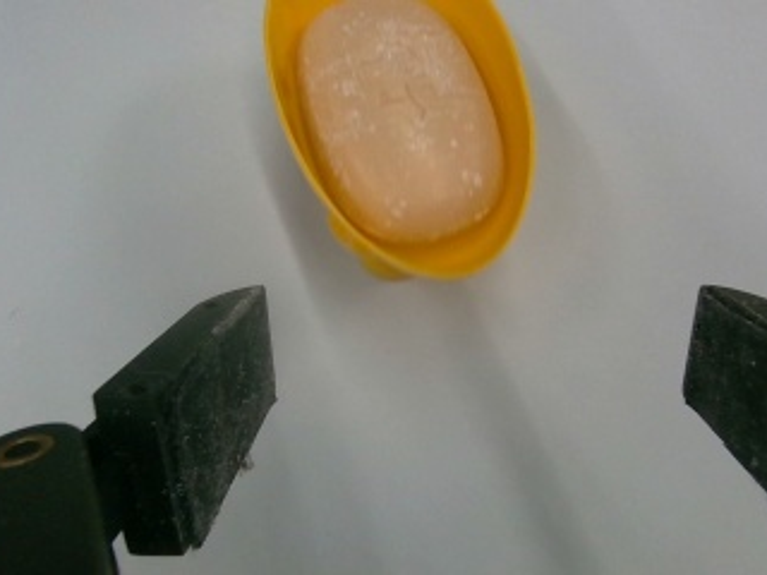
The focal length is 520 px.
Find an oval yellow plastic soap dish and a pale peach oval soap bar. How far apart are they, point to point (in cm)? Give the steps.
Oval yellow plastic soap dish: pixel (447, 257), depth ≈ 15.2 cm
Pale peach oval soap bar: pixel (399, 113), depth ≈ 14.9 cm
Gap across the image ≈ 4.3 cm
Depth gap = 15.2 − 14.9 = 0.3 cm
Distance = √(gap across the image² + depth gap²) = √(4.3² + 0.3²) = 4.3 cm
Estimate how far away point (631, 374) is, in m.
0.180
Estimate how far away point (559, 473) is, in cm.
16.9
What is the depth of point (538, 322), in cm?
18.5
